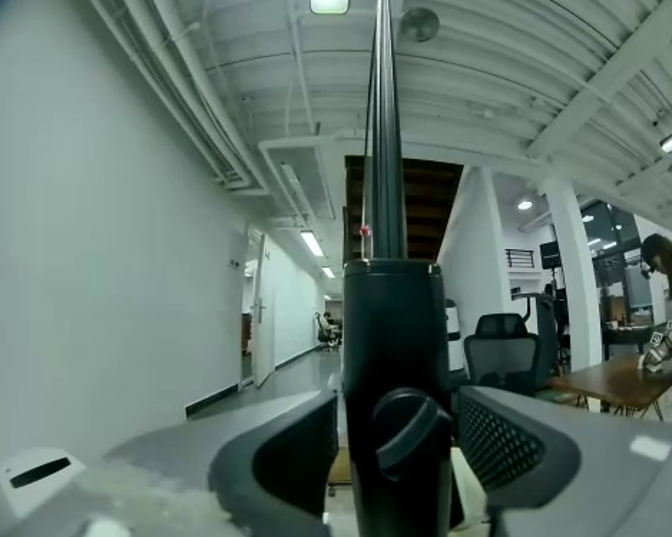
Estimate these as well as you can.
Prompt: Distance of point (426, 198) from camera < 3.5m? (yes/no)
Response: Yes

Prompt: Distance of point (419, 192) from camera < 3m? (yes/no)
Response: Yes

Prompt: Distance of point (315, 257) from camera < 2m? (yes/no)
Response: No

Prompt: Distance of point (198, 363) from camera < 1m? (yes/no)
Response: No

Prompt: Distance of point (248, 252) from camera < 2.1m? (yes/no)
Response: No

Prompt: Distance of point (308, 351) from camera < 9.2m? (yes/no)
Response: Yes

